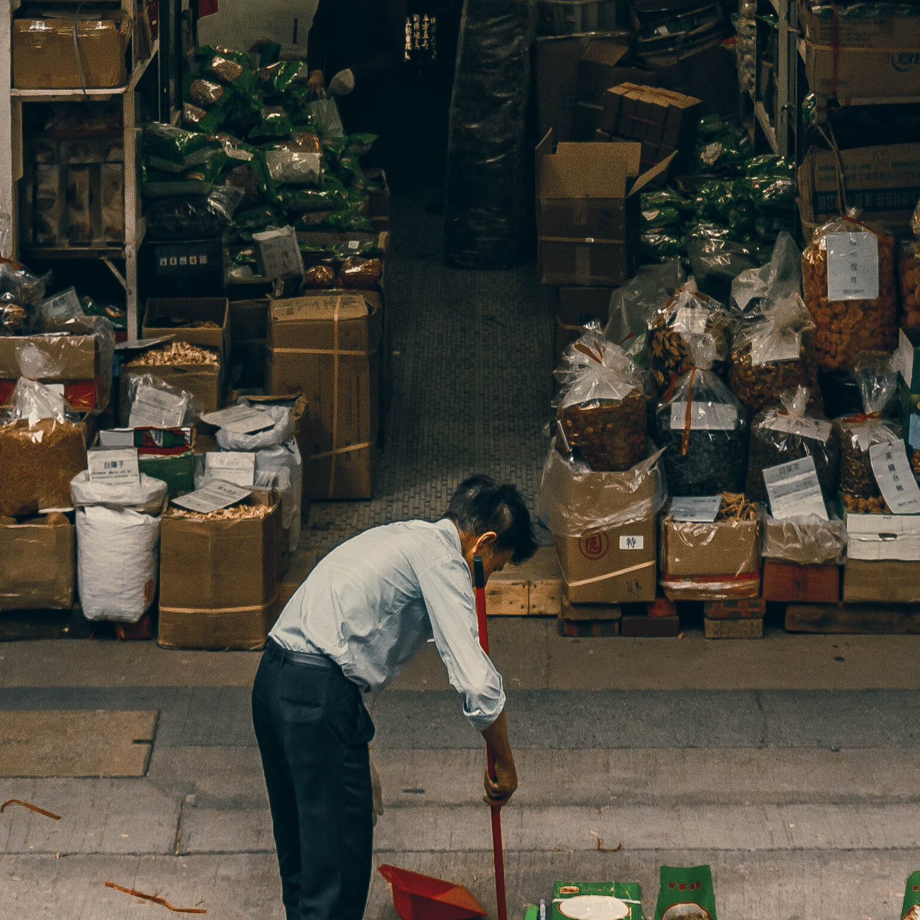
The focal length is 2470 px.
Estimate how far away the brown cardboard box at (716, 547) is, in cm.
997.7
